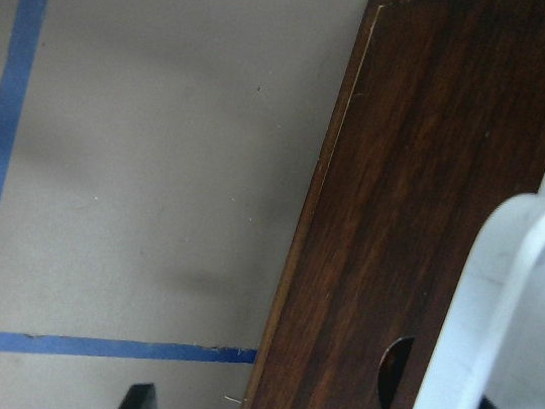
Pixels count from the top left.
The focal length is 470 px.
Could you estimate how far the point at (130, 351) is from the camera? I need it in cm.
24.9 cm
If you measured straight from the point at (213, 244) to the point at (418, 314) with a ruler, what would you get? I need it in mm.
117 mm
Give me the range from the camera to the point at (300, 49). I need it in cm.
25.1 cm
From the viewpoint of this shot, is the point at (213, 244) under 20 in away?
yep
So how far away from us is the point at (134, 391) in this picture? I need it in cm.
13.3 cm
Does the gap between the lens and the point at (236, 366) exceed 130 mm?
yep
